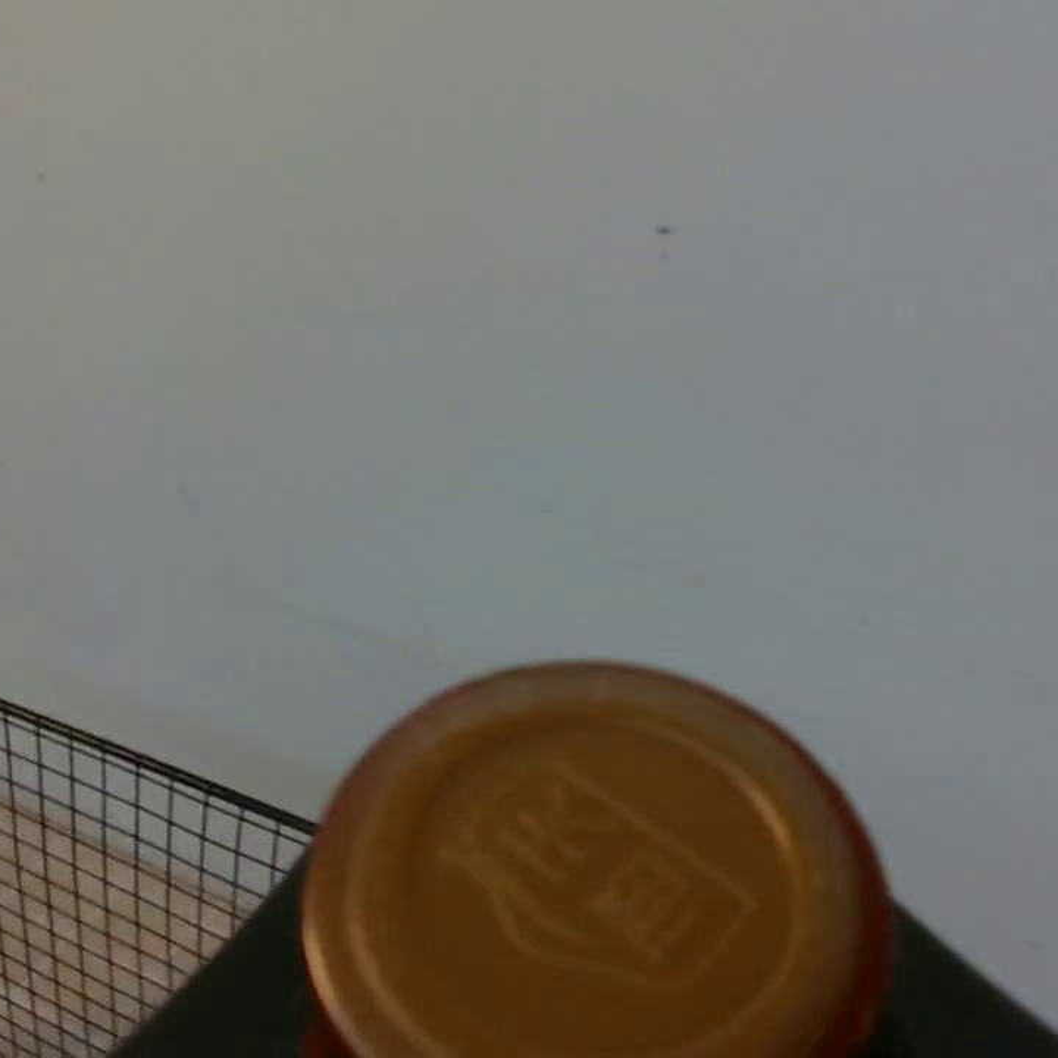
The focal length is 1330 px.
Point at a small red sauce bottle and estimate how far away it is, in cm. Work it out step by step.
Location: (594, 883)
Edges: (310, 860), (876, 860)
Span in the image = 876 - 310 = 566 px
Actual span ≈ 3.4 cm
Depth = focal length * actual span / span in the image = 1330 * 3.4 / 566 = 8.0 cm
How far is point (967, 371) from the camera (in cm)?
42.7
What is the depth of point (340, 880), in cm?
7.7
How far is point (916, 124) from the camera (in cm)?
39.8
